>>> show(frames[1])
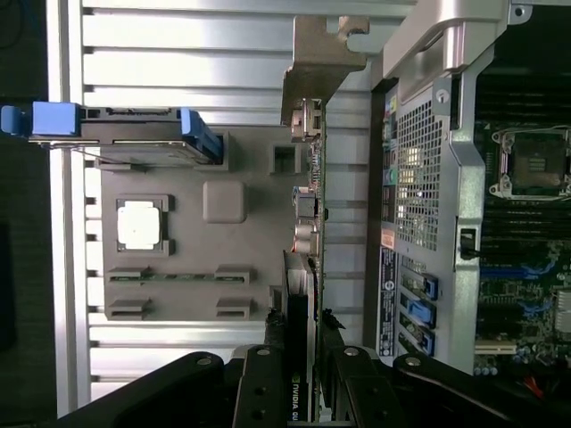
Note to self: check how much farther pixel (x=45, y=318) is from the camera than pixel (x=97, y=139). Approx. 100.4 cm.
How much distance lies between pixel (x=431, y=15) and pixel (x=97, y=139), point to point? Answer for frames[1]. Approx. 23.1 cm.
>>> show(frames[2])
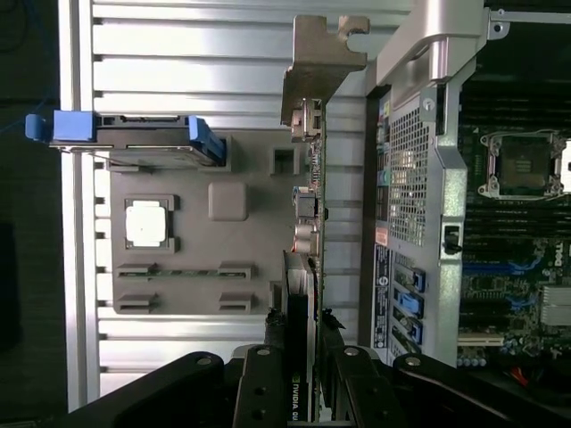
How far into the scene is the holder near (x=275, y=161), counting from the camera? Approx. 36.5 cm.
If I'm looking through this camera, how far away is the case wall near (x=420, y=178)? Approx. 27.9 cm.
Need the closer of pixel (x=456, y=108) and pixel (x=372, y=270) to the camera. Pixel (x=456, y=108).
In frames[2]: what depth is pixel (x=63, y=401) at Approx. 126.2 cm.
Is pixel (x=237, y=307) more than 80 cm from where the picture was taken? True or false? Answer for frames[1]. False.
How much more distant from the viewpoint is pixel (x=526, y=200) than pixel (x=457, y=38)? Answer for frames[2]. Approx. 15.7 cm.
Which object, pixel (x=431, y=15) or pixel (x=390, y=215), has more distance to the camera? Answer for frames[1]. Pixel (x=390, y=215).
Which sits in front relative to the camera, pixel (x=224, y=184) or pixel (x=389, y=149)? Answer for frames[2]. Pixel (x=224, y=184).
